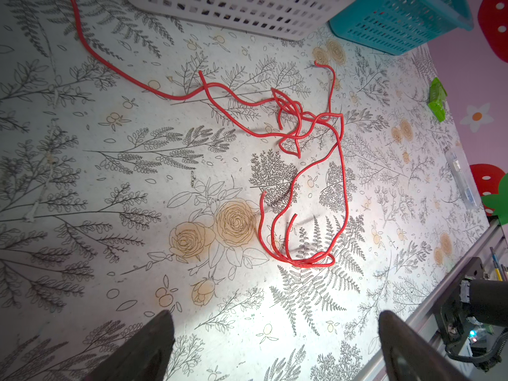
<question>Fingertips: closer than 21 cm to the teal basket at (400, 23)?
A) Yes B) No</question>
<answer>B) No</answer>
